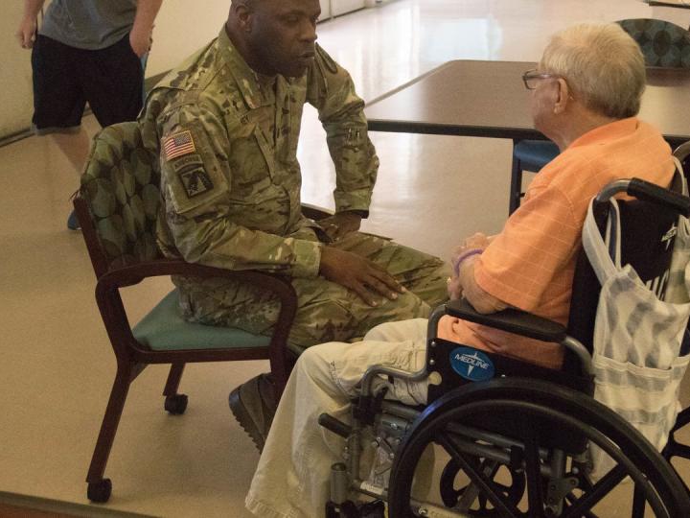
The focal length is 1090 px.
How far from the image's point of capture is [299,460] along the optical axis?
217 centimetres

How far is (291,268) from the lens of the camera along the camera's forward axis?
2.37 meters

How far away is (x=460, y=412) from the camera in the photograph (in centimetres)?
184

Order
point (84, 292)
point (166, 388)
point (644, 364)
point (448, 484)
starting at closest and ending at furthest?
point (644, 364) → point (448, 484) → point (166, 388) → point (84, 292)

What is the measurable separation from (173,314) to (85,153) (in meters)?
2.20

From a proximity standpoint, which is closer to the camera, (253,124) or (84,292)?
(253,124)

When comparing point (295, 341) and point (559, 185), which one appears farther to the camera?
point (295, 341)

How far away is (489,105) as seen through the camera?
3.41 metres

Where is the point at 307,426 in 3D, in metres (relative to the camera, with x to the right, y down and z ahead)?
(-0.07, 0.33, 2.13)

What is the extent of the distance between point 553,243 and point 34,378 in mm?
1961

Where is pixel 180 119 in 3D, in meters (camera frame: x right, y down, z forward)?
(-0.35, -0.30, 2.33)

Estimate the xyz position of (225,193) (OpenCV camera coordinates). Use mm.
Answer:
(-255, -141, 2332)

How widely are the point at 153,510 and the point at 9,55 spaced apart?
12.9 ft

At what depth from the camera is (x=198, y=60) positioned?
8.00 ft

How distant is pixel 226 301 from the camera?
8.04ft

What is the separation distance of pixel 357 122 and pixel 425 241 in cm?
156

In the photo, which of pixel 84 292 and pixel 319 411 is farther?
pixel 84 292

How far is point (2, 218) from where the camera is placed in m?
4.69

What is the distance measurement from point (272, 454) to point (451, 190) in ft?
9.95

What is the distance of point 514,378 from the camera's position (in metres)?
1.82

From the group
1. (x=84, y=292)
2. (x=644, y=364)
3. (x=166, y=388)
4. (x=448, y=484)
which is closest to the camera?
(x=644, y=364)

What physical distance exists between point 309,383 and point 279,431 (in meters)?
0.13

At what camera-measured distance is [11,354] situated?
3.42 m
